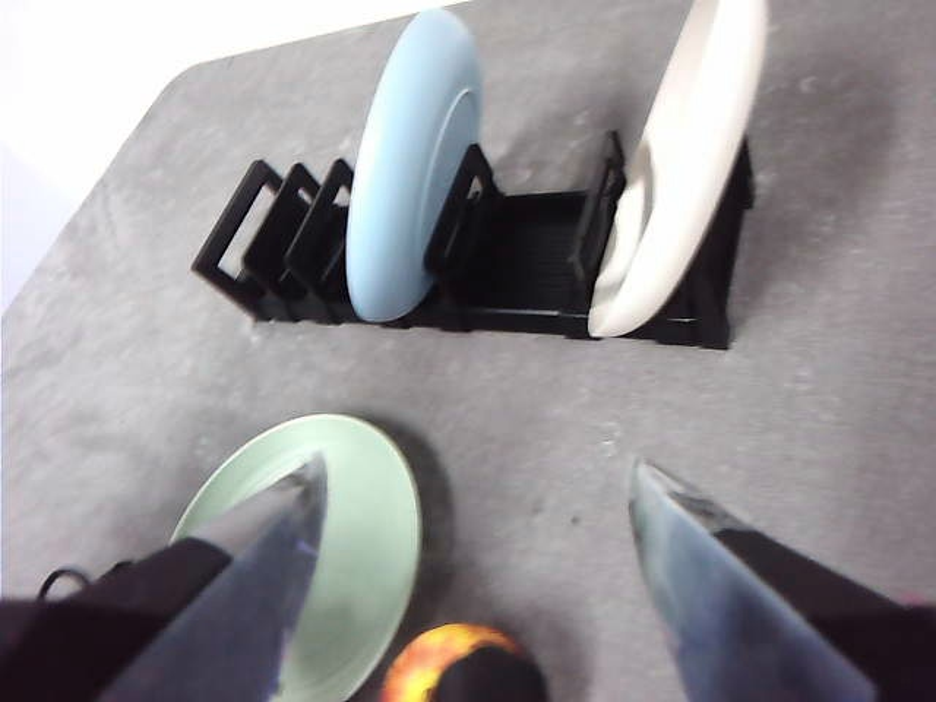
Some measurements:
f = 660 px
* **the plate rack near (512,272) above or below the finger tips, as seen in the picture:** Above.
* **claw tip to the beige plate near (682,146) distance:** 18.4 cm.
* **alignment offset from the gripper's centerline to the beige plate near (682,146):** Right by 8.1 cm, up by 5.2 cm.
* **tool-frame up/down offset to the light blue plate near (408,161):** Up by 3.9 cm.
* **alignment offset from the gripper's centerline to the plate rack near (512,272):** Right by 2.5 cm, down by 5.0 cm.
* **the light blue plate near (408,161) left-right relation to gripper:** Left.
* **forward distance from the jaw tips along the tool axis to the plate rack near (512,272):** 35.4 cm.
